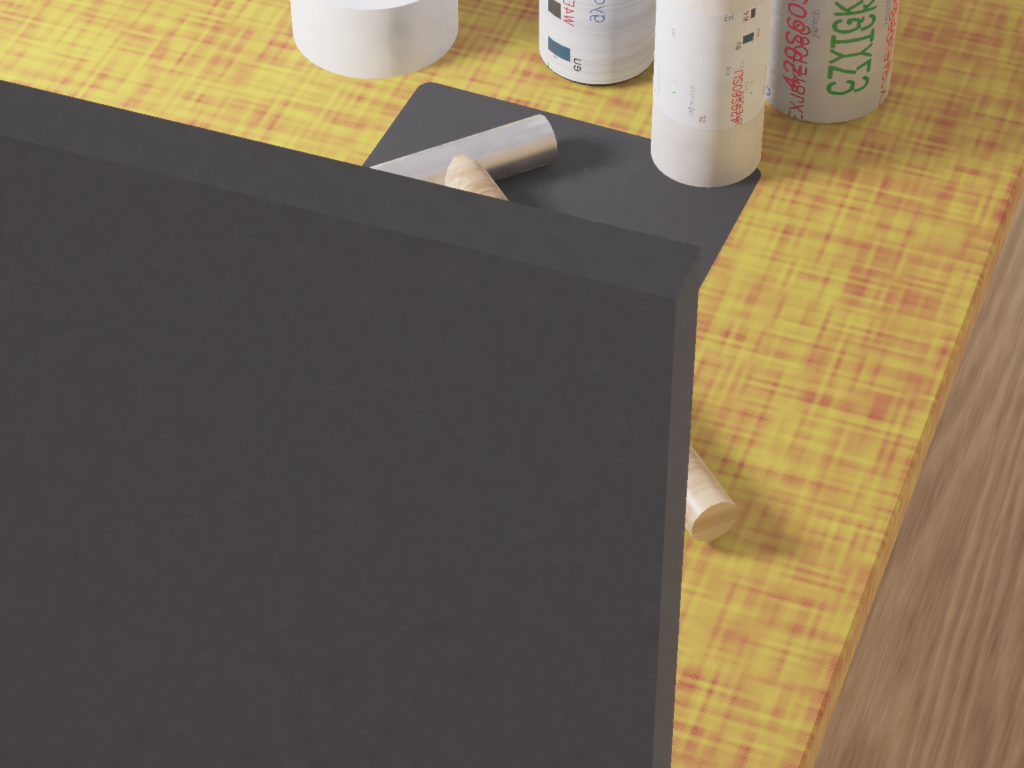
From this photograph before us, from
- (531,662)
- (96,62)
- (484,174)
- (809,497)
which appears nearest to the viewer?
(531,662)

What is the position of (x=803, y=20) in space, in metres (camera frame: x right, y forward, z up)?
(0.155, 1.474, 0.194)

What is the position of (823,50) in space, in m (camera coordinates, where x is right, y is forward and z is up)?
(0.167, 1.483, 0.179)

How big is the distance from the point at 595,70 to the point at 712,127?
10.6 cm

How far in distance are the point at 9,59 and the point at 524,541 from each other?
90.8 cm

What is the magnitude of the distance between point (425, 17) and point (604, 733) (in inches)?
32.22

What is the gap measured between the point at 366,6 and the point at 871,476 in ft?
1.328

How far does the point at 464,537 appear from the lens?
2.443ft

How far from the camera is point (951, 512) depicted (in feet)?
8.540

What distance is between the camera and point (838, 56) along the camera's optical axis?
4.872ft

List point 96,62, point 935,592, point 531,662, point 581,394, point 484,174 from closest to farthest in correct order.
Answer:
1. point 581,394
2. point 531,662
3. point 484,174
4. point 96,62
5. point 935,592

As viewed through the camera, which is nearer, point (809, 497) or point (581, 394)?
point (581, 394)

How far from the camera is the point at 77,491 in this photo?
79.2 cm

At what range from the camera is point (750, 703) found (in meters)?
1.234

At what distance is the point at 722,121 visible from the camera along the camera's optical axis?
57.25 inches

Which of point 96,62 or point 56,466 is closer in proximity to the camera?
point 56,466

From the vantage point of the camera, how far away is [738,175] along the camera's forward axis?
1.486m

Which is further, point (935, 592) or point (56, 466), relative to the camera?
point (935, 592)

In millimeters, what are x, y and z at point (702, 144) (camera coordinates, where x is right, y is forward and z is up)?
(101, 1465, 127)

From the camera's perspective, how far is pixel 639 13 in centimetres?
151.7

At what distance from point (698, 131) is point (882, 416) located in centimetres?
19.7

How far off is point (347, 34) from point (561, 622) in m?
0.829

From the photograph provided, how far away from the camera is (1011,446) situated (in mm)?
2664
